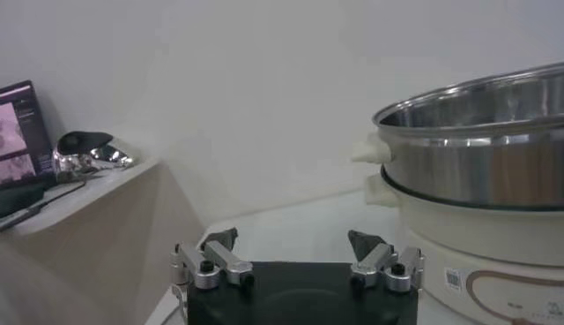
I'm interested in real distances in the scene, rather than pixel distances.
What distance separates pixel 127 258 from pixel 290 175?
1.772 ft

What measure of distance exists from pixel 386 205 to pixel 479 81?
247mm

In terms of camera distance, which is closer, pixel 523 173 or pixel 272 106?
pixel 523 173

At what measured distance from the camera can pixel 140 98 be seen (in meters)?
0.705

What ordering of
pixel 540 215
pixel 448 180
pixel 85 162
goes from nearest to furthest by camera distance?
1. pixel 540 215
2. pixel 448 180
3. pixel 85 162

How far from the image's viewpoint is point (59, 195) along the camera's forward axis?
51.2cm

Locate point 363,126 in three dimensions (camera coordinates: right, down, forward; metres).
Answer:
(0.190, -0.087, 0.686)

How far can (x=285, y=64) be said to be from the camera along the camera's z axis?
26.10 inches

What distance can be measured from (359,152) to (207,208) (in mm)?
541

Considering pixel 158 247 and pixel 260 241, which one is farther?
pixel 158 247

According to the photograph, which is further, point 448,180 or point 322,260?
point 322,260

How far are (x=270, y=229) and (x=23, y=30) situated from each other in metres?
0.749

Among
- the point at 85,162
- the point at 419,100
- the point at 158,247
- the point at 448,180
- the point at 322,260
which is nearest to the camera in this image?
the point at 448,180

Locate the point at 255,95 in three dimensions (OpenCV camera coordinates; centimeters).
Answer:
(-6.7, -16.0, 68.5)

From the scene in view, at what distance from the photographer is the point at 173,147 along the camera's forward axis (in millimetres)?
732

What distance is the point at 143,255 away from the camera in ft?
2.717

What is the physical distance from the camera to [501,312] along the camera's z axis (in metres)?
0.270

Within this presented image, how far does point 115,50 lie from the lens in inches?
26.77

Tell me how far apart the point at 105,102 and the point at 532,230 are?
0.829 m

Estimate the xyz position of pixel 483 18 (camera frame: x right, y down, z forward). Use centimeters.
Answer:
(41.5, -29.9, 59.5)

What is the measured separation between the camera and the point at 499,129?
0.216 meters

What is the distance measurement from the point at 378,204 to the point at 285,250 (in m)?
0.261

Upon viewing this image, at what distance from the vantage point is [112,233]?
2.669ft
